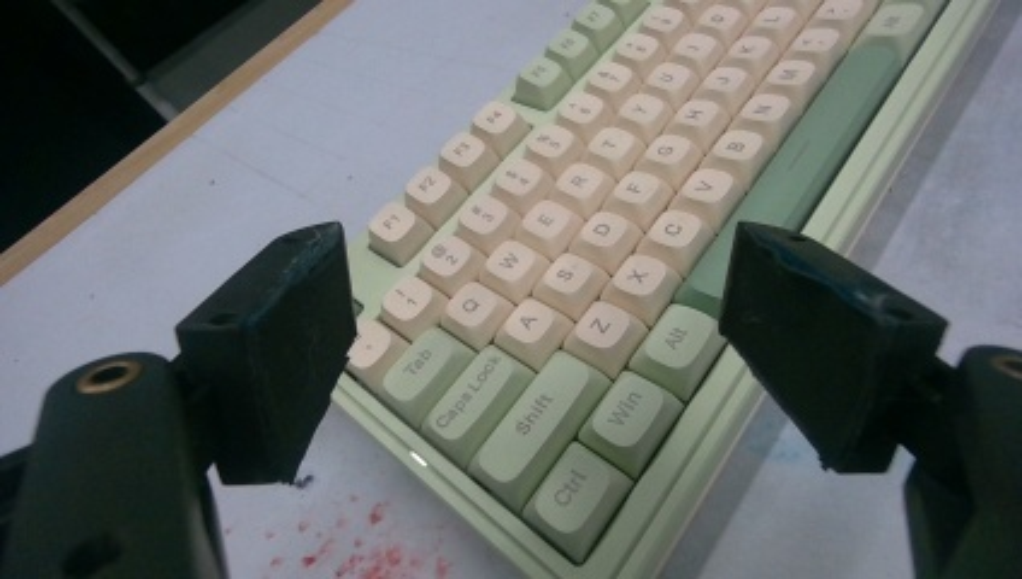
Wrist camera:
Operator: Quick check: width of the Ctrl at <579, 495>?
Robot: Maybe 1.6 cm.
